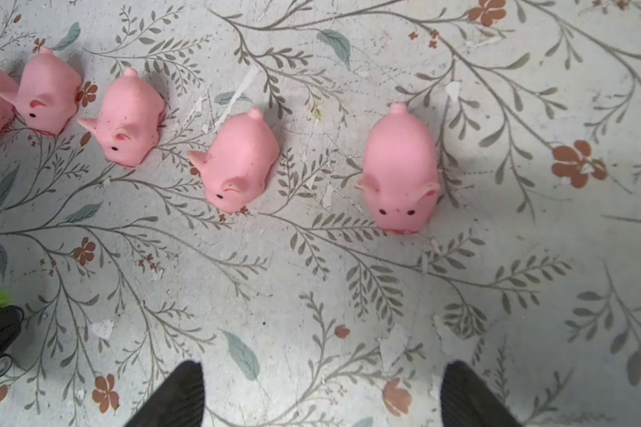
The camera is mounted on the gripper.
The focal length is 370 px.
(1) How far ahead of your fingertips is the pink pig at x=244, y=151, counting only the way the gripper faces (cm)? A rough figure will do. Say it as you would aloud.
Solution: ten centimetres
(2) In the tool frame, what's the up-or-down component of the offset to the placed pig at x=43, y=100 from the tool axis (cm)? A rough figure will do. Say it as you would aloud.
Solution: up by two centimetres
(3) Say the move that gets the fingers lined up with the pink pig at x=244, y=151. Answer in cm. A rough figure will do. Say it as you would aloud.
Solution: left by three centimetres and up by two centimetres
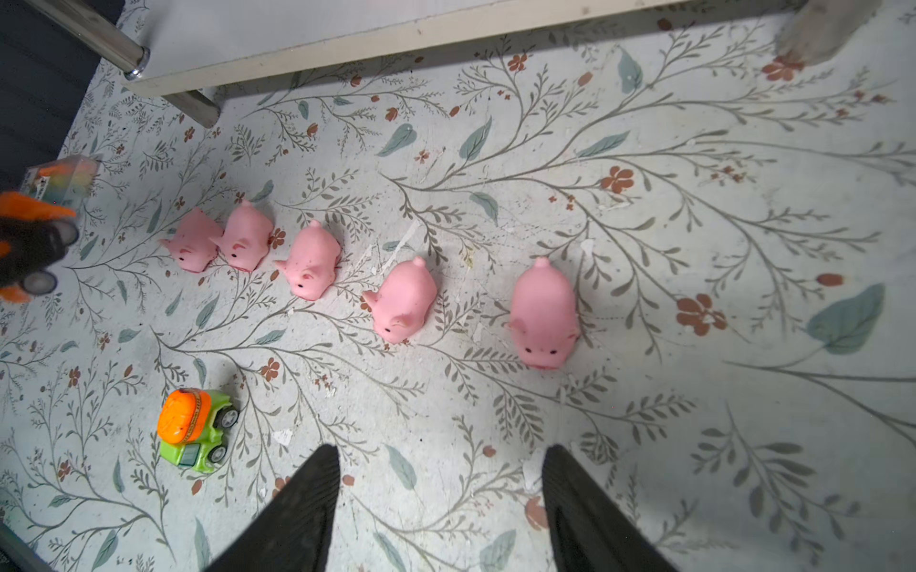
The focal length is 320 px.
(4) How far ahead of your fingertips is the pink pig at x=405, y=296, counting only the way the gripper faces (cm)? A rough figure will do. Say it as you would aloud.
Solution: nine centimetres
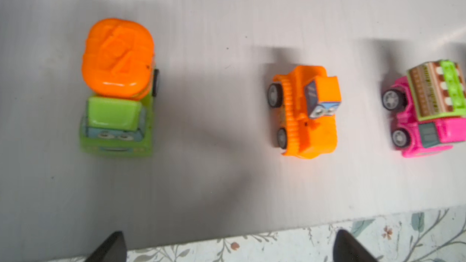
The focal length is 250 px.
(5) How far ahead of your fingertips is the pink vehicle at x=426, y=98, counting only the way the gripper faces (cm)? A rough figure will do. Say it as you would aloud.
Solution: six centimetres
